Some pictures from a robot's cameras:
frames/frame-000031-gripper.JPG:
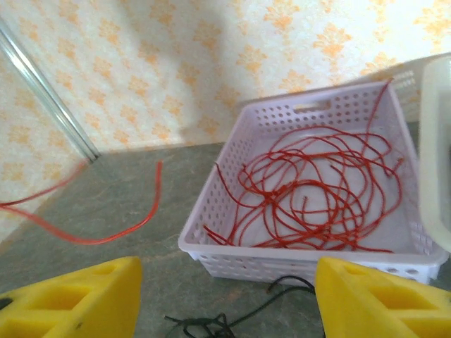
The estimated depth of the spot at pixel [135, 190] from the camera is 59.5 cm.
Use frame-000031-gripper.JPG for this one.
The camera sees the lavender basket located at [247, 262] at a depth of 30.0 cm.
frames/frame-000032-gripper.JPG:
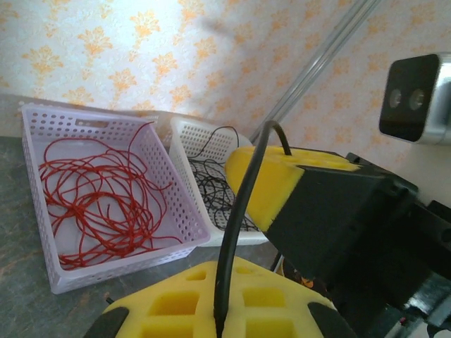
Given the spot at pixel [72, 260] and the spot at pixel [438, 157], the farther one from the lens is the spot at pixel [72, 260].
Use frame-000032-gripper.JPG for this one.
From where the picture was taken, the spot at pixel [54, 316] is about 36.9 cm away.
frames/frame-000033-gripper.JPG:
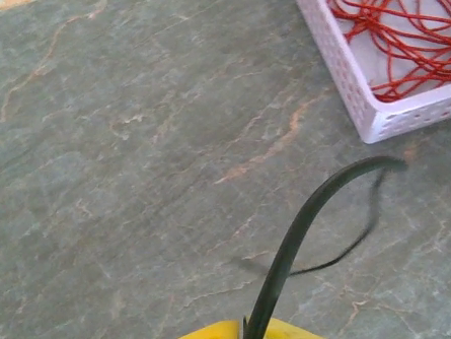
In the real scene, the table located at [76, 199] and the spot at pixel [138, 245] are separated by 8.4 cm, point to point.
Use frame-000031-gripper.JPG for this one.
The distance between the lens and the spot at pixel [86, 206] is 61.0 cm.
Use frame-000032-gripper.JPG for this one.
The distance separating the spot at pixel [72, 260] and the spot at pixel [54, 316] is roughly 7.6 cm.
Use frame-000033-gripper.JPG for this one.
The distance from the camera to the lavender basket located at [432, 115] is 34.9 cm.
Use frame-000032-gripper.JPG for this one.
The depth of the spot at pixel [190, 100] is 69.7 cm.
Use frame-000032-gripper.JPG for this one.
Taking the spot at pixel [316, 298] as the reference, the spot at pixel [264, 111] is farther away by 80.8 cm.
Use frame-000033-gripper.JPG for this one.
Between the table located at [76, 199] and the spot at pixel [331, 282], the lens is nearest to the spot at pixel [331, 282].
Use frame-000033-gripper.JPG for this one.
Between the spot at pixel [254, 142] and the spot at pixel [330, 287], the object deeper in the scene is the spot at pixel [254, 142].
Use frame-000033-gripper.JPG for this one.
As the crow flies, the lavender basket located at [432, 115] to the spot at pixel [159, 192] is 26.2 cm.
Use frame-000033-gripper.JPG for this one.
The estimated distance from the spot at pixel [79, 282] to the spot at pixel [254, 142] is 21.2 cm.
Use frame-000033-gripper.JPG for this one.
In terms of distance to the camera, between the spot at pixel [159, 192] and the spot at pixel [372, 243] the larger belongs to the spot at pixel [159, 192].
